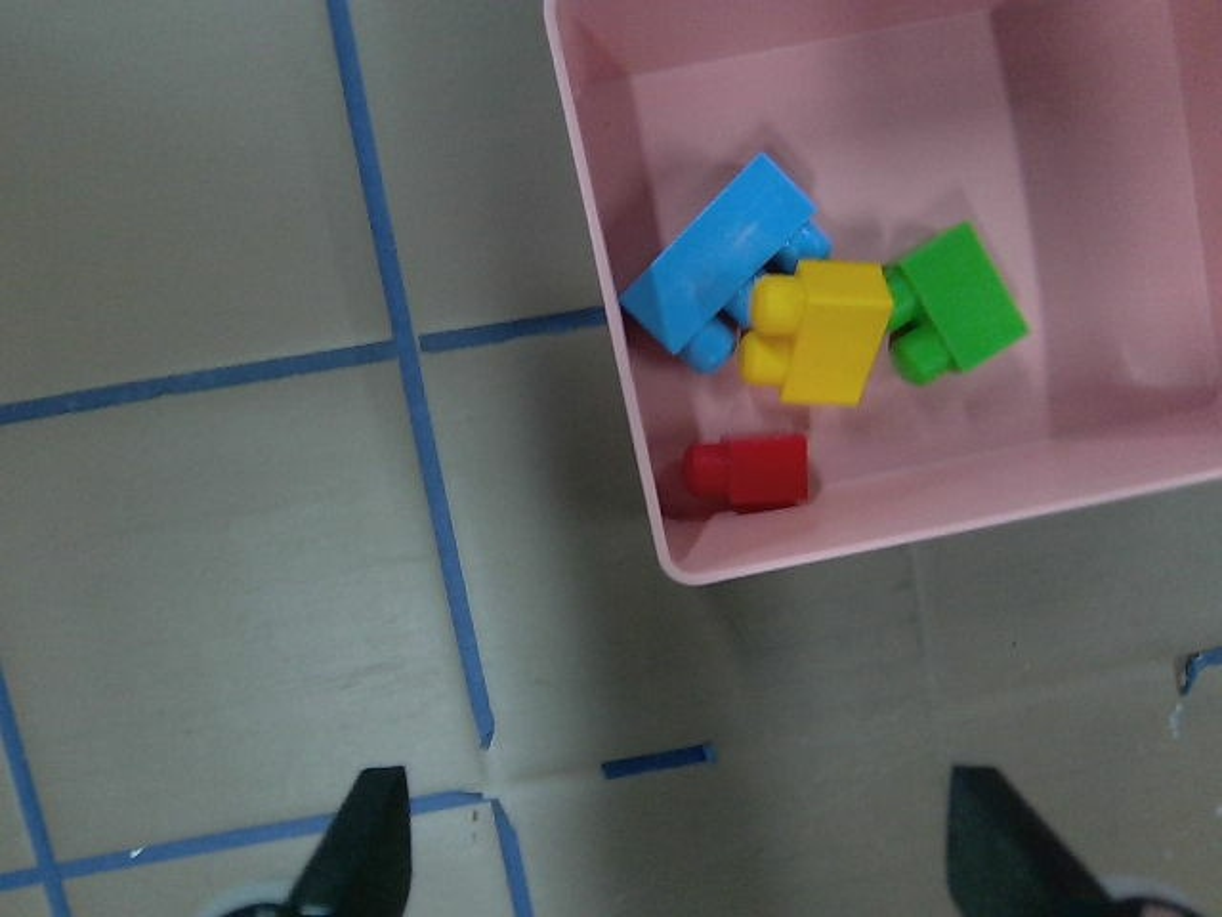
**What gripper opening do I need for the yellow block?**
6.1 cm

